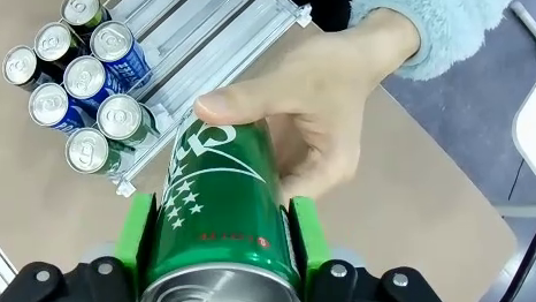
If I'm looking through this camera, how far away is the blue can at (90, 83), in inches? 18 inches
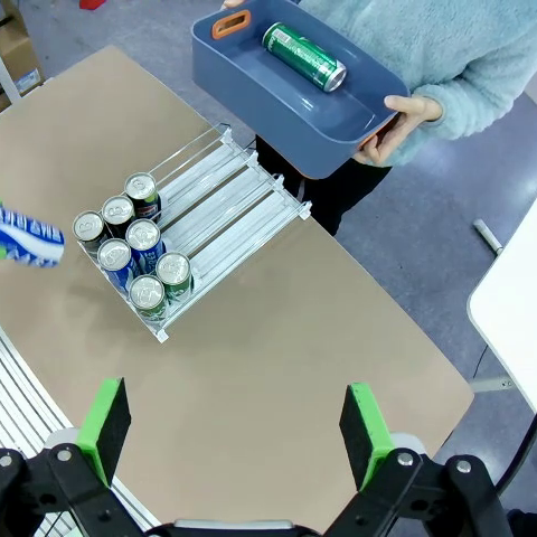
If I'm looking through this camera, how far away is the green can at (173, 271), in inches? 23 inches
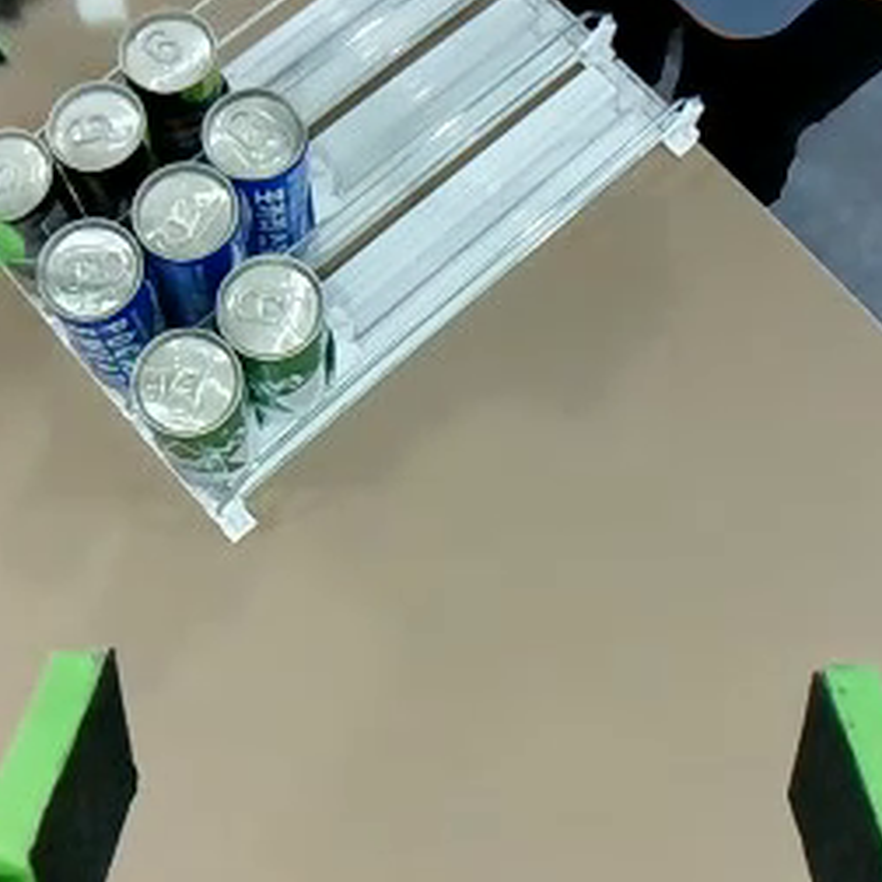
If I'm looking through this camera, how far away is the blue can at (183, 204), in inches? 24 inches
